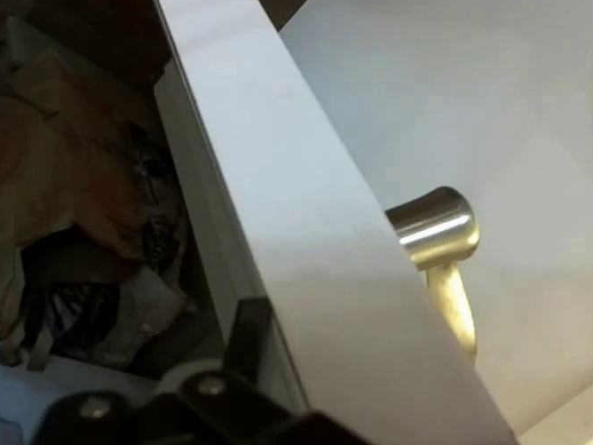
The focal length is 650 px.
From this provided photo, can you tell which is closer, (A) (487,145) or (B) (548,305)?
(B) (548,305)

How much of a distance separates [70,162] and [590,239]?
0.594 meters

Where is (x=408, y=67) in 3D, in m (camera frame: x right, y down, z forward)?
(0.160, -0.219, 0.928)

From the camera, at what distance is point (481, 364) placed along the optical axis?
0.665 meters

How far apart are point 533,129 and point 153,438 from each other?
28.04 inches

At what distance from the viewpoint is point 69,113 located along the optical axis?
0.878 m

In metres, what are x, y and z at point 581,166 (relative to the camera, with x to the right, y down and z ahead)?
(0.302, -0.059, 0.680)

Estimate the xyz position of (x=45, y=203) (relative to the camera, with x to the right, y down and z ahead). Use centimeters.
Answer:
(-28.2, -2.0, 75.6)

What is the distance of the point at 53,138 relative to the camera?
32.62 inches

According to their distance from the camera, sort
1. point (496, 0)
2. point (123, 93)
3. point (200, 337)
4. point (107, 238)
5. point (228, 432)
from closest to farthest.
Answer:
point (228, 432), point (107, 238), point (496, 0), point (200, 337), point (123, 93)

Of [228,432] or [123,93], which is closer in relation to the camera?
[228,432]

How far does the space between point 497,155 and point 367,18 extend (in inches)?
15.27

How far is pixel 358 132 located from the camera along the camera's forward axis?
3.102ft

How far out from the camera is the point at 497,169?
75.3 centimetres

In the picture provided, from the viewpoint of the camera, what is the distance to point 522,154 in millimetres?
738

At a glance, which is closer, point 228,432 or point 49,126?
point 228,432

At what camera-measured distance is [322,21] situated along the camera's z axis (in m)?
1.118

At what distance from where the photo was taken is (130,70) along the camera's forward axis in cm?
116.8

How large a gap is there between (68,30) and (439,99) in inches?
24.34

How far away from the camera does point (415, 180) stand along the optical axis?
0.833 m

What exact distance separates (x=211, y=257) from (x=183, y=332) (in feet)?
0.584

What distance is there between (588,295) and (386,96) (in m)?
0.432

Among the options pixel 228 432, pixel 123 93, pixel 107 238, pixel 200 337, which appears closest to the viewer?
pixel 228 432
